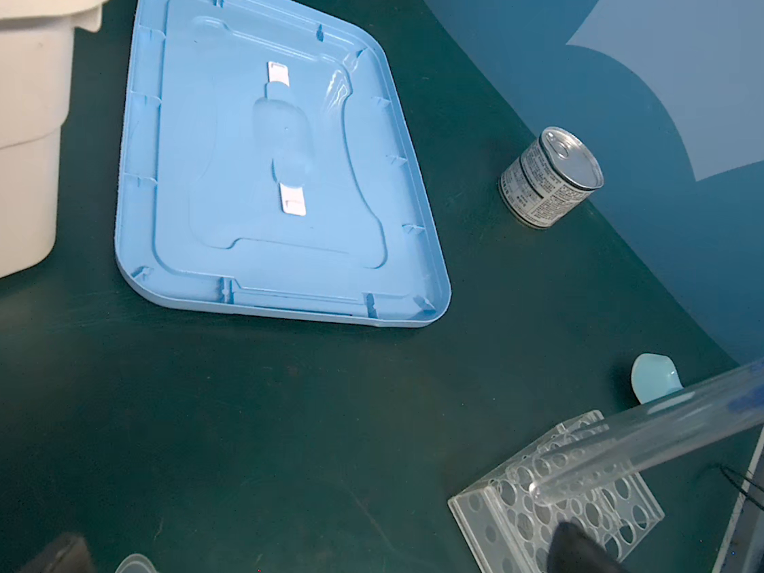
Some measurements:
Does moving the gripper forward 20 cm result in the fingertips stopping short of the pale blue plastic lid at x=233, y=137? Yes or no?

Yes

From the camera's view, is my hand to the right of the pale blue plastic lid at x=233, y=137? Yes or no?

Yes

